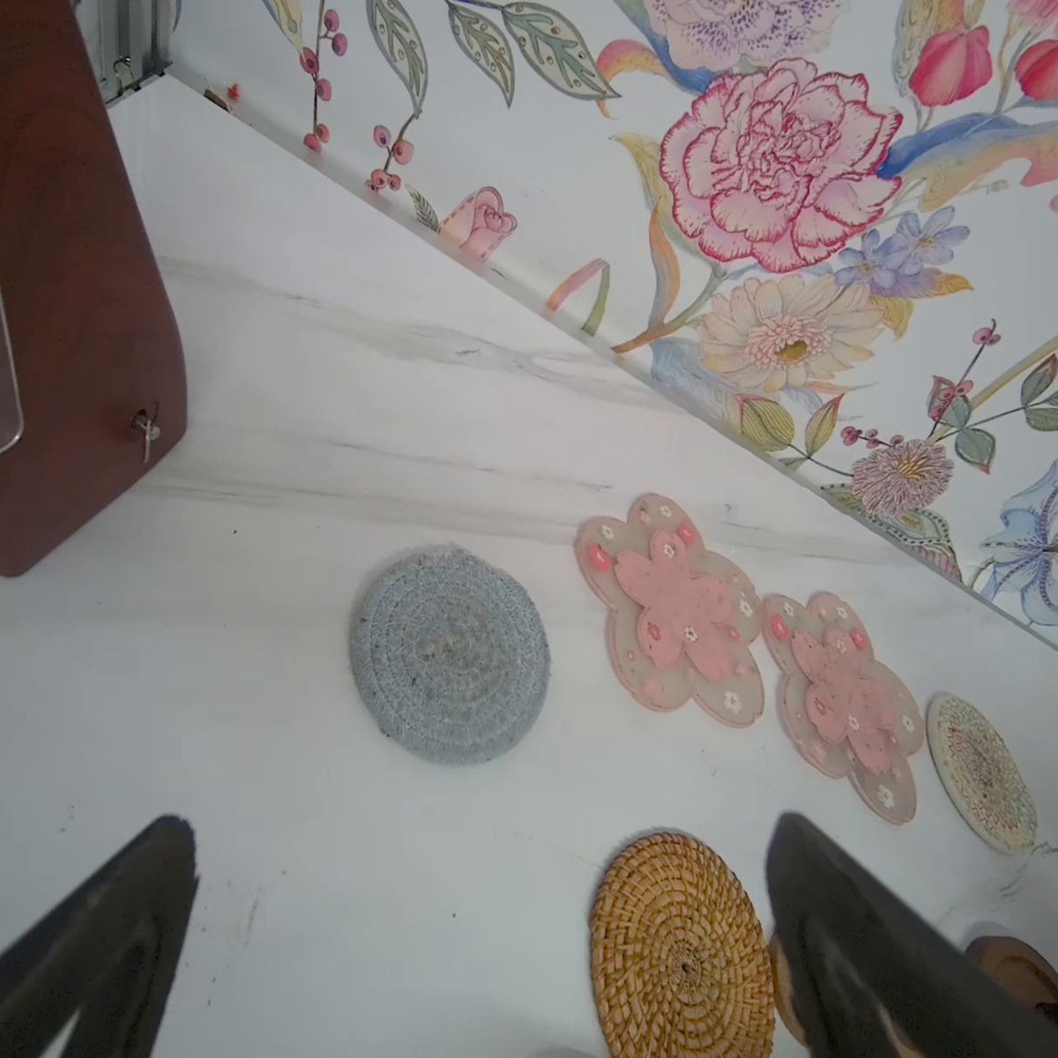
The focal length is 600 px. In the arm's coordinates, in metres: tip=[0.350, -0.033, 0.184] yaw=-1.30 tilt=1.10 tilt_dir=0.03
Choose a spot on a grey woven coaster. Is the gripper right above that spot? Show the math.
Grey woven coaster: pixel (446, 641)
Spot straight below the gripper: (280, 907)
Gap right in the picture ≈ 0.063 m
Gap up in the picture ≈ 0.108 m
Picture right, in the arm's axes = (cos(yaw), sin(yaw)) = (cos(-1.30), sin(-1.30)) = (0.267, -0.964)
Picture up, in the arm's axes = (-sin(yaw), cos(yaw)) = (0.964, 0.267)
Move = gap right × picture right + gap up × picture up = 0.063 × (0.267, -0.964) + 0.108 × (0.964, 0.267) = (0.121, -0.032) m
New position = tip + move = (0.350, -0.033) + (0.121, -0.032) = (0.471, -0.065) m
Distance to move = √(0.121² + (-0.032)²) = 0.125 m
Lined up (within 0.02 m)? 0.125 ≥ 0.02, so no
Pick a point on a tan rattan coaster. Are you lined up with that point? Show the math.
Tan rattan coaster: pixel (681, 960)
Spot straight below the gripper: (280, 907)
Gap right in the picture ≈ 0.188 m
Gap up in the picture ≈ -0.020 m
Picture right, in the arm's axes = (cos(yaw), sin(yaw)) = (cos(-1.30), sin(-1.30)) = (0.267, -0.964)
Picture up, in the arm's axes = (-sin(yaw), cos(yaw)) = (0.964, 0.267)
Move = gap right × picture right + gap up × picture up = 0.188 × (0.267, -0.964) + (-0.020) × (0.964, 0.267) = (0.031, -0.187) m
New position = tip + move = (0.350, -0.033) + (0.031, -0.187) = (0.381, -0.220) m
Distance to move = √(0.031² + (-0.187)²) = 0.190 m
Lined up (within 0.02 m)? 0.190 ≥ 0.02, so no
